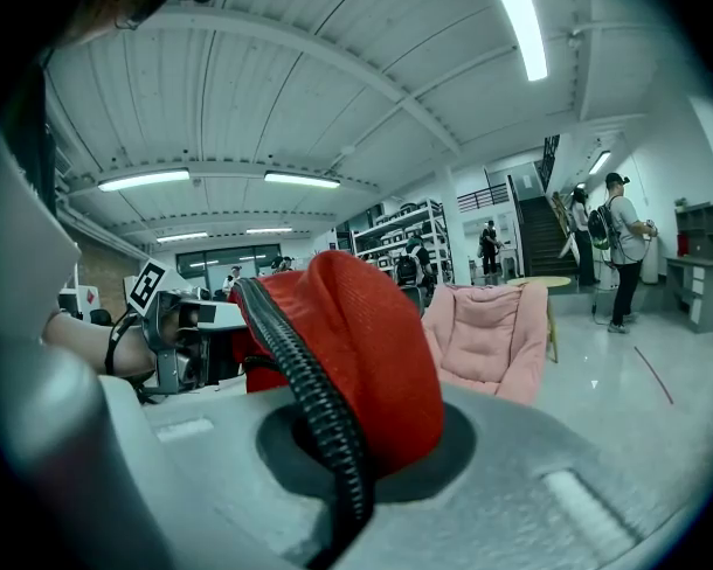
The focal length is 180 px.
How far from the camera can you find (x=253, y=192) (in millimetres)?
3425

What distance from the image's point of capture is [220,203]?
3.483 metres

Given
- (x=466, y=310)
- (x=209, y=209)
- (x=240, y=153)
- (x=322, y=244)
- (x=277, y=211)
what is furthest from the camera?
(x=322, y=244)

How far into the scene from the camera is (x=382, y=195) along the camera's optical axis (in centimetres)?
412.3

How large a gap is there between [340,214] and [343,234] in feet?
4.541

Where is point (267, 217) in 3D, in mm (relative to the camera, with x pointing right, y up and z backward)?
(-2623, 1955, -4746)

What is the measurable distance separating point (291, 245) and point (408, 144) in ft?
17.901

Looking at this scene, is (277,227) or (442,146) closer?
(442,146)

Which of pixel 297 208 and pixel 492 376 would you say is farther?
pixel 297 208

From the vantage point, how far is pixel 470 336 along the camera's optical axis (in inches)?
36.78

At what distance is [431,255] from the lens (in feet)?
10.395

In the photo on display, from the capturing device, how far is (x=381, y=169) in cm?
345.8

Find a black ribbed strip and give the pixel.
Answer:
(330,397)

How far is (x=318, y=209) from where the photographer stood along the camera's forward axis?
207.26 inches

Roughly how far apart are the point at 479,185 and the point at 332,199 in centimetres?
791.2

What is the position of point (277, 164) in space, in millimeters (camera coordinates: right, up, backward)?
(-1424, 2148, -2684)

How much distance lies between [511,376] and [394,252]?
371.9 cm

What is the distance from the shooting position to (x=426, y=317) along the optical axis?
110.9 centimetres
